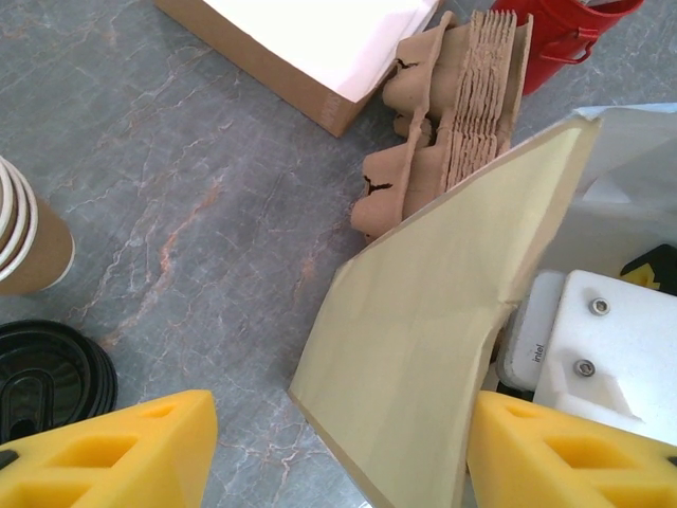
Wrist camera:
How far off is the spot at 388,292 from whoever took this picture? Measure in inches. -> 6.9 in
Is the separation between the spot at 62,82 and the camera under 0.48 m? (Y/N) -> Y
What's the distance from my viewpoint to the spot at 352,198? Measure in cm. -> 36.9 cm
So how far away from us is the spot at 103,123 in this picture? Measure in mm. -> 338 mm
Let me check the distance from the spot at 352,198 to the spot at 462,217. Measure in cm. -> 24.1 cm
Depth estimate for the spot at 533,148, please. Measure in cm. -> 10.5 cm
